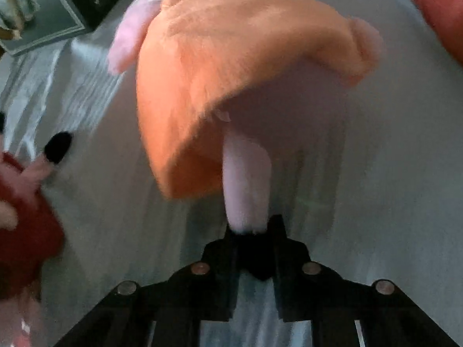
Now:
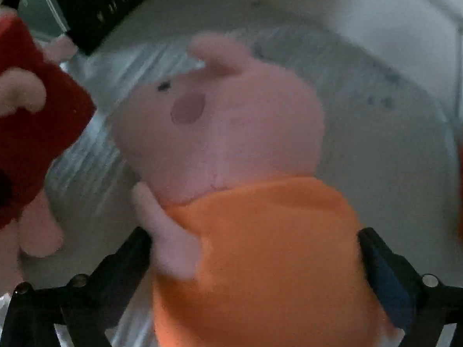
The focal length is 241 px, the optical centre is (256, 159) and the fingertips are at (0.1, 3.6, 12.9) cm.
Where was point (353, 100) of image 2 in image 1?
out of view
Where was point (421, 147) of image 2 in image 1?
[378, 5]
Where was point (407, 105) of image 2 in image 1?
out of view
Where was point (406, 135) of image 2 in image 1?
[357, 0]
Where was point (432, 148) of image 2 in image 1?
[388, 4]
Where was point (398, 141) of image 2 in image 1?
[351, 4]
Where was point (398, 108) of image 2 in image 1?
out of view
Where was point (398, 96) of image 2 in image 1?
out of view
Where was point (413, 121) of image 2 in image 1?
out of view
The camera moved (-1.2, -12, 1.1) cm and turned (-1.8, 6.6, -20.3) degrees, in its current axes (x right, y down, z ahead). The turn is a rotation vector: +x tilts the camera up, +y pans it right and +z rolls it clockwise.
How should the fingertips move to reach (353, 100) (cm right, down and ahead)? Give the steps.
In image 1: out of view, so can't triangulate
Estimated depth ≈ 21.6 cm
Right of the camera ≈ 9.4 cm
Down from the camera ≈ -5.7 cm
Offset = (right, down, depth) - fingertips = (9.4, -5.7, 21.6) - (0.1, 3.6, 12.9) = (9.3, -9.3, 8.7) cm
Is that point where the fingertips would close? no
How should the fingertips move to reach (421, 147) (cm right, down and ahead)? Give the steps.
In image 1: (378, 5)
Lens distortion: too large to triangulate
Estimated depth ≈ 21.8 cm
Right of the camera ≈ 18.1 cm
Down from the camera ≈ -1.3 cm
Offset = (right, down, depth) - fingertips = (18.1, -1.3, 21.8) - (0.1, 3.6, 12.9) = (18.0, -4.9, 8.9) cm
Is that point where the fingertips would close? no
